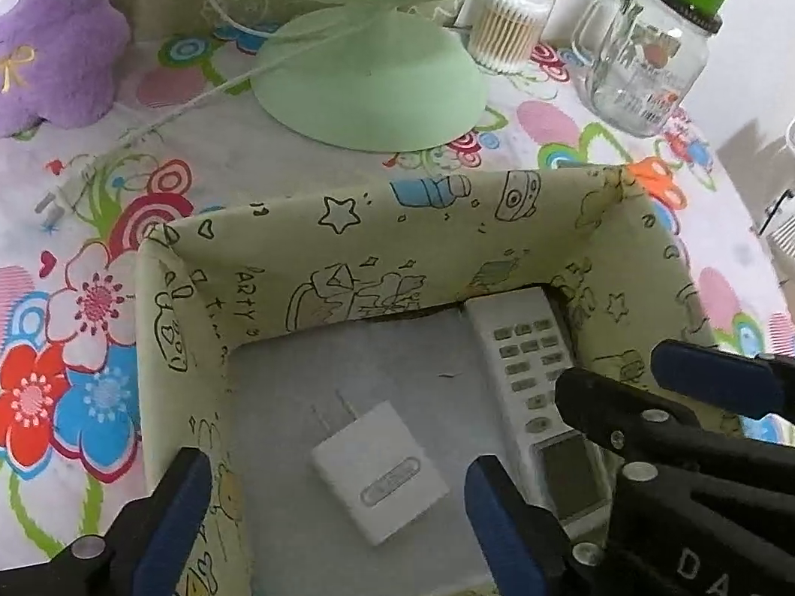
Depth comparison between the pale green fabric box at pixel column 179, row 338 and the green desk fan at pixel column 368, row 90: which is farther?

the green desk fan

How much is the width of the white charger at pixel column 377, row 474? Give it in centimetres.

3.7 centimetres

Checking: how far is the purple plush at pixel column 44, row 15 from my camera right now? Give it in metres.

0.195 metres

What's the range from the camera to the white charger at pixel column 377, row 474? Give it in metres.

0.169 metres

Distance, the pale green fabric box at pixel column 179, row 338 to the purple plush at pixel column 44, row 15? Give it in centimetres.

25.5 centimetres

